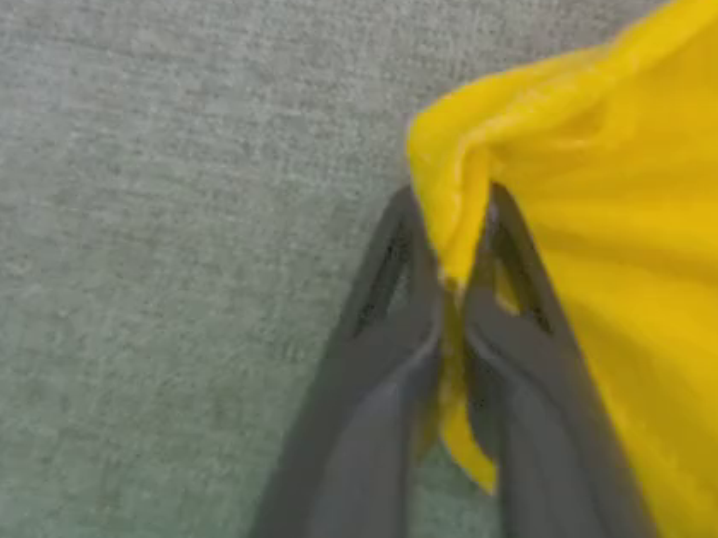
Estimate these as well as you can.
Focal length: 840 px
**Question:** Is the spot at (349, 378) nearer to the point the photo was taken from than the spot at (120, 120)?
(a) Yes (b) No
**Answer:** (a)

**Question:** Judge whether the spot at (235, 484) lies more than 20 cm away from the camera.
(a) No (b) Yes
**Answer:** (a)

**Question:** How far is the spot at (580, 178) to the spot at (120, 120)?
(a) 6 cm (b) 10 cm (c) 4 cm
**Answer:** (a)

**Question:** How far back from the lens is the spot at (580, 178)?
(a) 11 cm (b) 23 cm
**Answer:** (a)

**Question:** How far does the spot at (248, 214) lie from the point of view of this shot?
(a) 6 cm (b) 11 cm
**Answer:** (b)

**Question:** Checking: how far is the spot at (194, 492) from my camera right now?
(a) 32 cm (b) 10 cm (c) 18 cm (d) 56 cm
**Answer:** (b)

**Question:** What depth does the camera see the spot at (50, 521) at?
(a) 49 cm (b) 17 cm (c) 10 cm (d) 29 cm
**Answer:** (c)

